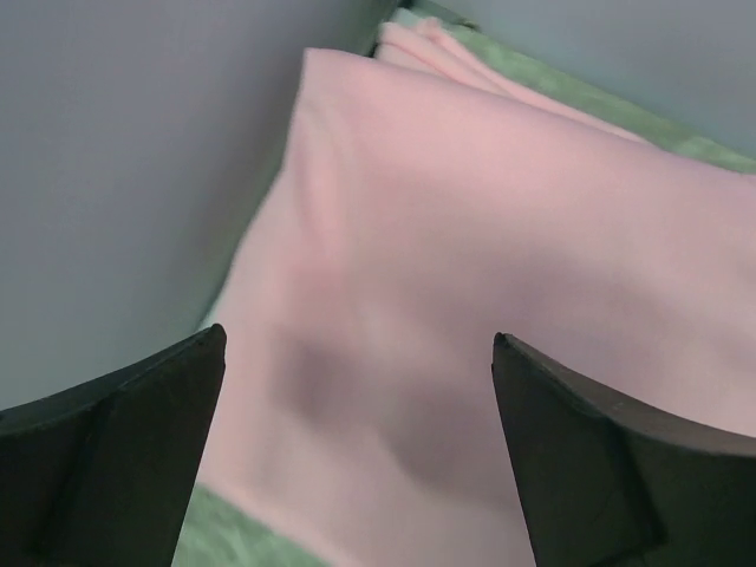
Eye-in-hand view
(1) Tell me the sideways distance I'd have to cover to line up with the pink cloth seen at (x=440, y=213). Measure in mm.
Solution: It comes to 33 millimetres right.
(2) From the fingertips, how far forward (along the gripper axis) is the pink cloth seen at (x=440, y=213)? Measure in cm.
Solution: The pink cloth seen at (x=440, y=213): 7.6 centimetres.
